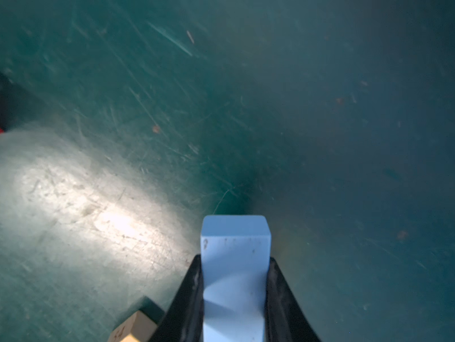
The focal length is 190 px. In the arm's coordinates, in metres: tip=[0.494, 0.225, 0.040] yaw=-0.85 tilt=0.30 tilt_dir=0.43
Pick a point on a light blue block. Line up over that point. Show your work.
Light blue block: at (235, 234)
Where the gripper would land: (234, 277)
Offset right in the picture ≈ -0.001 m
Offset up in the picture ≈ 0.028 m
Picture right, in the arm's axes = (cos(yaw), sin(yaw)) = (cos(-0.85), sin(-0.85)) = (0.660, -0.751)
Picture up, in the arm's axes = (-sin(yaw), cos(yaw)) = (0.751, 0.660)
Move = offset right × picture right + offset up × picture up = -0.001 × (0.660, -0.751) + 0.028 × (0.751, 0.660) = (0.020, 0.019) m
Target = tip + move = (0.494, 0.225) + (0.020, 0.019) = (0.514, 0.244) m
Distance to move = √(0.020² + 0.019²) = 0.028 m
Lined up before moving (within 0.02 m)? 0.028 ≥ 0.02, so no
